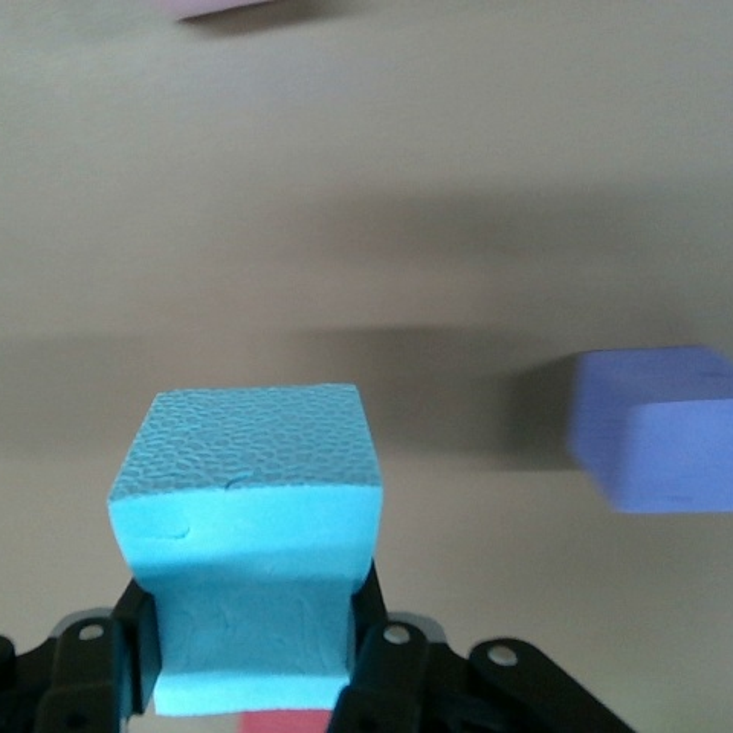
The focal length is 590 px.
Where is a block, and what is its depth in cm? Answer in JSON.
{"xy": [675, 428], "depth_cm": 25.5}
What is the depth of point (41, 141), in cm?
28.1
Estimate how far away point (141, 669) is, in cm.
12.8
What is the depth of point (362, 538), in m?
0.130
